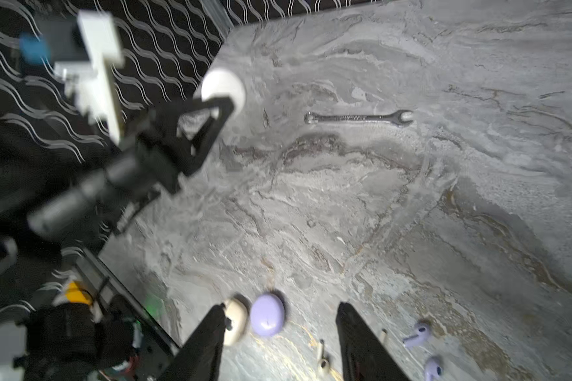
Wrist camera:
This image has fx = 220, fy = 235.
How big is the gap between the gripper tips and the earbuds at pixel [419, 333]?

Distance is 0.222 m.

